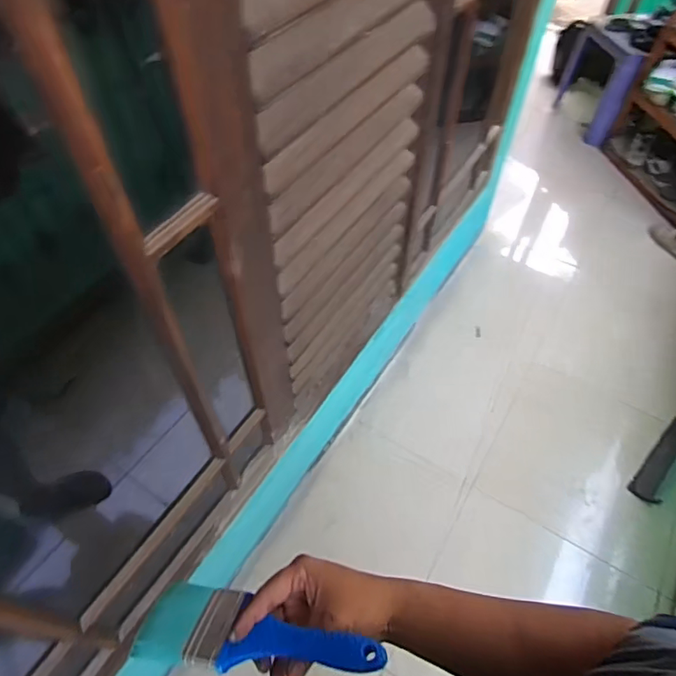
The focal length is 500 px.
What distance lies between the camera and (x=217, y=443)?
92.7 cm

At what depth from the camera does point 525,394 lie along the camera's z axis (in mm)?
1764

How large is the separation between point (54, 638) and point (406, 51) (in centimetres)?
111.0

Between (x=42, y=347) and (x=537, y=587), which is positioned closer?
(x=537, y=587)

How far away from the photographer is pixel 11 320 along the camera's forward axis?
1.595m

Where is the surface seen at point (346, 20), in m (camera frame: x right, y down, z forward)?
(0.012, -0.427, 0.671)

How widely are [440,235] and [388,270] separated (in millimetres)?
347

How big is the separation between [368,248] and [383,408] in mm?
735

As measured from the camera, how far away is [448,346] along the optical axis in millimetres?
1865

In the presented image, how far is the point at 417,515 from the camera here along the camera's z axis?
1579mm

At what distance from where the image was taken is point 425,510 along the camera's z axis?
158.7cm

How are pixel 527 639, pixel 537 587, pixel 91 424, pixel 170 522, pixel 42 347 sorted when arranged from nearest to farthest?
1. pixel 527 639
2. pixel 170 522
3. pixel 537 587
4. pixel 42 347
5. pixel 91 424

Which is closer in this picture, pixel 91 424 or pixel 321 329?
pixel 321 329

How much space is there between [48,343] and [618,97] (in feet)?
8.682

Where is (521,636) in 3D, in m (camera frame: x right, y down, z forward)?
(0.153, 0.249, 0.416)

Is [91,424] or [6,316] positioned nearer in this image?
[6,316]

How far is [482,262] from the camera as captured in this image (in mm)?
1966

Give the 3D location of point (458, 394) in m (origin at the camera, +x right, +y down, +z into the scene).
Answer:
(0.429, 0.199, 1.771)

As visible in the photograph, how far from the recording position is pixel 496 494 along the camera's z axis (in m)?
1.584

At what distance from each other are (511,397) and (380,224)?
3.108 ft

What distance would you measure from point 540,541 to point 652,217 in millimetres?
1678

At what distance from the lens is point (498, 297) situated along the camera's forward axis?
1.924 meters

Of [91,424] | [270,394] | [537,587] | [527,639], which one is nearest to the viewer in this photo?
[527,639]
